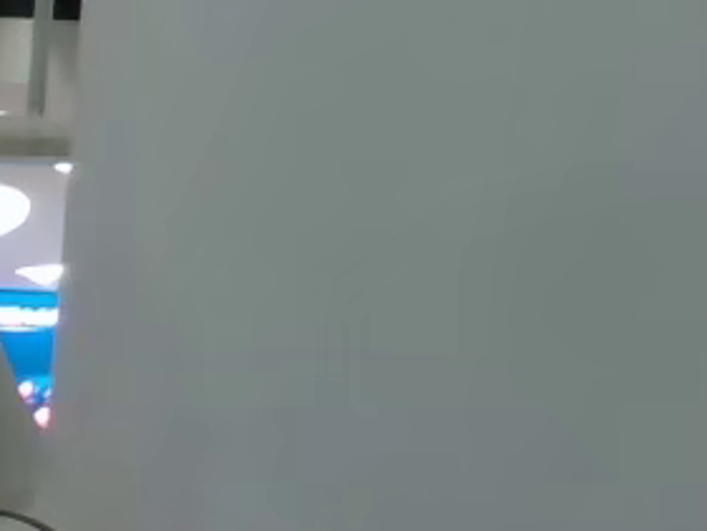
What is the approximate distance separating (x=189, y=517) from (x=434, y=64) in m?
0.269

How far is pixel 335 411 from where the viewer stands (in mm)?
790

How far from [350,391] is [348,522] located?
0.067 metres

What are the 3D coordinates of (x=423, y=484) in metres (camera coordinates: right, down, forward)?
(0.036, 0.112, 0.777)

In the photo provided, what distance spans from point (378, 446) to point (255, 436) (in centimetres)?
6.5

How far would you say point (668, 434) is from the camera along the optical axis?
0.753m

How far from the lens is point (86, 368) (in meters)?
0.815

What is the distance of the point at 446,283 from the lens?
0.786 metres

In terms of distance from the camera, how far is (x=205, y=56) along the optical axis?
82.6cm

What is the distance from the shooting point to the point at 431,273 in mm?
788

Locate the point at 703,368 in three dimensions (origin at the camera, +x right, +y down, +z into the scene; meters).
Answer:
(0.175, 0.052, 0.753)

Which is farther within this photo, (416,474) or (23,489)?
(416,474)

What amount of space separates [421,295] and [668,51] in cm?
17.9

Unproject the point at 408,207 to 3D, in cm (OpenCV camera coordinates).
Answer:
(2.9, -3.0, 79.5)

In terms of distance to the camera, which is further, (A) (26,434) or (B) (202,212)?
(B) (202,212)

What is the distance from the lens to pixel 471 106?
79.5 cm

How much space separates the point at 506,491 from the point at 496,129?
0.188m

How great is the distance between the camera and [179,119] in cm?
82.3

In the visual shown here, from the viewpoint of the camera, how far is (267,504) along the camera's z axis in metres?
0.792

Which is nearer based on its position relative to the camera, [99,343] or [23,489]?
[23,489]

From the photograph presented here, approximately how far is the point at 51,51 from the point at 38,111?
0.146 metres
